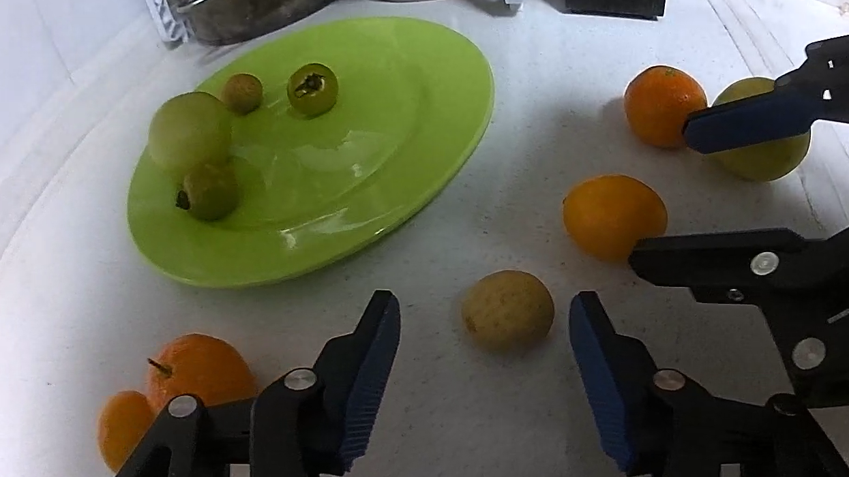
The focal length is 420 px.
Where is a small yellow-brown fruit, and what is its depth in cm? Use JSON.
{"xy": [507, 311], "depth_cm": 12.2}
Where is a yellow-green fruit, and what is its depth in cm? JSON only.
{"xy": [762, 154], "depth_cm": 15.2}
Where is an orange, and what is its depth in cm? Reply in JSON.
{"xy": [612, 217], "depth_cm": 13.7}
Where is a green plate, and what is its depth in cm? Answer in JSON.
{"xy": [420, 112], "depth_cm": 21.3}
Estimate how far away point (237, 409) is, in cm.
6.7
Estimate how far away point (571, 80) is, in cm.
23.8
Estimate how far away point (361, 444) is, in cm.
7.1
